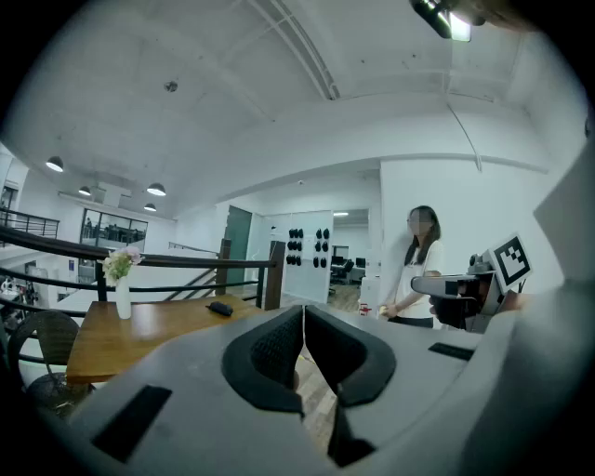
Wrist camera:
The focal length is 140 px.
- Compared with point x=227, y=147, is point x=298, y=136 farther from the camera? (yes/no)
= no
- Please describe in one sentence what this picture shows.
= A wide-angle view from a gripper with black jaws shows a bright indoor space with a wooden table by a railing, a person in a white top standing at the right, and a glass-walled area in the background.
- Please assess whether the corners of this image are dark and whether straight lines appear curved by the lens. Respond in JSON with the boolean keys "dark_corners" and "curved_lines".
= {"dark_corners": true, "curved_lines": true}
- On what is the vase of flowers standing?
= On the wooden table.
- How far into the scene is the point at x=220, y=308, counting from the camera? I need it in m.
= 0.73
